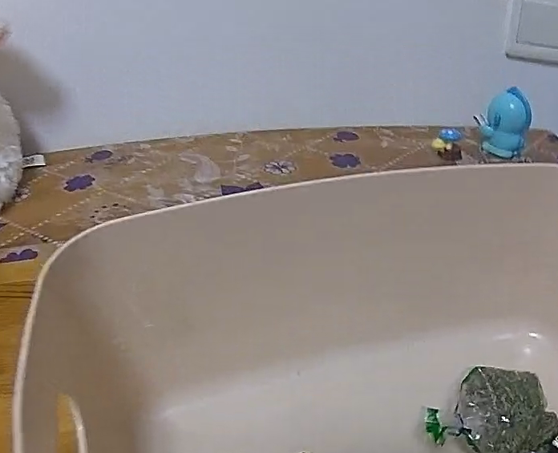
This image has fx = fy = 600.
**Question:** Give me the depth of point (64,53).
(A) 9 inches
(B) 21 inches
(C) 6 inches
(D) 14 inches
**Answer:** B

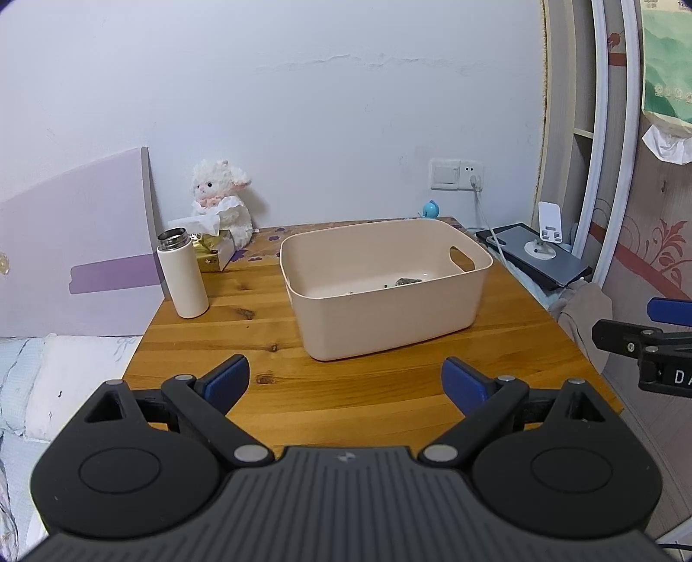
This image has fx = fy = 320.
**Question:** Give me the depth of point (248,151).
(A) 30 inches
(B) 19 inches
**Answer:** A

